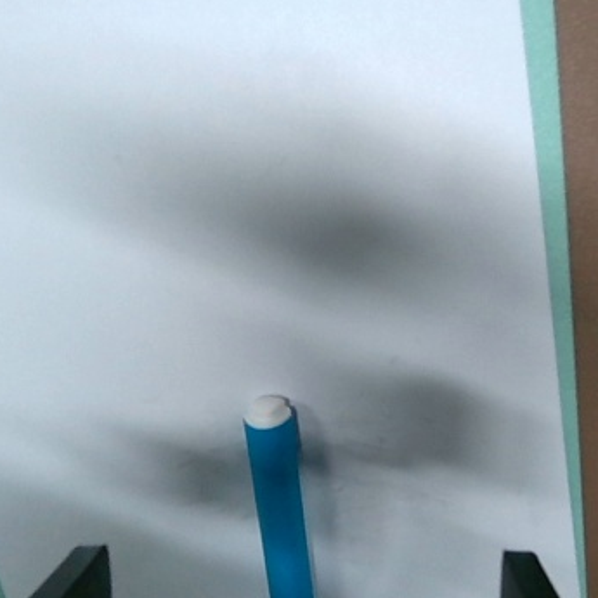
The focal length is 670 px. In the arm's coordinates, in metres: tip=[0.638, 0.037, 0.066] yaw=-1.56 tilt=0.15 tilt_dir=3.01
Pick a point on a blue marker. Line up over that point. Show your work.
Blue marker: pixel (273, 437)
Spot straight below the gripper: (326, 448)
Error right in the picture ~ -0.016 m
Error up in the picture ~ 0.010 m
Picture right, in the arm's axes = (cos(yaw), sin(yaw)) = (cos(-1.56), sin(-1.56)) = (0.011, -1.000)
Picture up, in the arm's axes = (-sin(yaw), cos(yaw)) = (1.000, 0.011)
Move = error right * picture right + error up * picture up = -0.016 * (0.011, -1.000) + 0.010 * (1.000, 0.011) = (0.010, 0.016) m
Target = tip + move = (0.638, 0.037) + (0.010, 0.016) = (0.648, 0.053) m
Distance to move = sqrt(0.010**2 + 0.016**2) = 0.019 m
Lined up already (within 0.02 m)? 0.019 < 0.02, so yes
